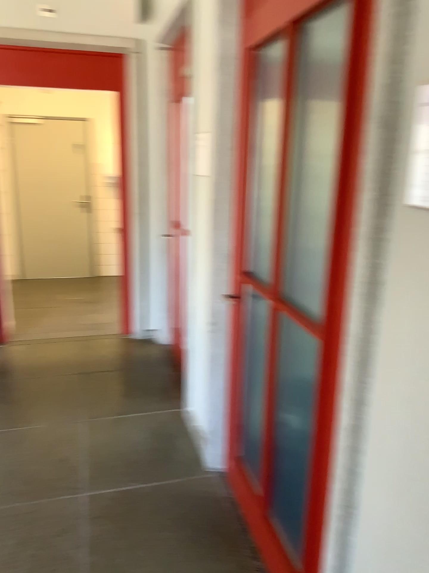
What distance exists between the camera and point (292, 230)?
2664 mm

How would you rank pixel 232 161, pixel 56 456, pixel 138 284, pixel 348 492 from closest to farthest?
pixel 348 492
pixel 232 161
pixel 56 456
pixel 138 284

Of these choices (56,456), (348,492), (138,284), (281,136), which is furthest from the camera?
(138,284)

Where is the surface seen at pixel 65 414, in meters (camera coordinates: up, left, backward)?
(-0.84, 0.93, -2.97)

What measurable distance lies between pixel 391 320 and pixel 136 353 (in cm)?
323

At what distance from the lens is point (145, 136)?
154 inches

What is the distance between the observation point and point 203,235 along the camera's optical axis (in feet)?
7.48

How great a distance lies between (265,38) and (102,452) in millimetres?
2166

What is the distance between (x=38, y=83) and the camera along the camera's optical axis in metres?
3.69

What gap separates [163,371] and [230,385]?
1.59 meters

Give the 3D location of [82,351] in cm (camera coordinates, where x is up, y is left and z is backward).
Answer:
(-59, 109, -393)

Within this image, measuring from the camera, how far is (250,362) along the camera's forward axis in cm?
211

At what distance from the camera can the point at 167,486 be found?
233cm

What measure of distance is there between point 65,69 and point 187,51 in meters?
1.35

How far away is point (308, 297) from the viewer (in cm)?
272

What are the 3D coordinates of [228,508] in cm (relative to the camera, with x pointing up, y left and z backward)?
(-105, -7, -219)

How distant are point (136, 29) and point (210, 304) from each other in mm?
2625

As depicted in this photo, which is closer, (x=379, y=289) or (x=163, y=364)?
(x=379, y=289)

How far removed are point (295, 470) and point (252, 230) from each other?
1.08 metres

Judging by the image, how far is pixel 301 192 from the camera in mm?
2637

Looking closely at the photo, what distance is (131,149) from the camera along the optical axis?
12.9ft

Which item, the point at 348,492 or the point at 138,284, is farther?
the point at 138,284
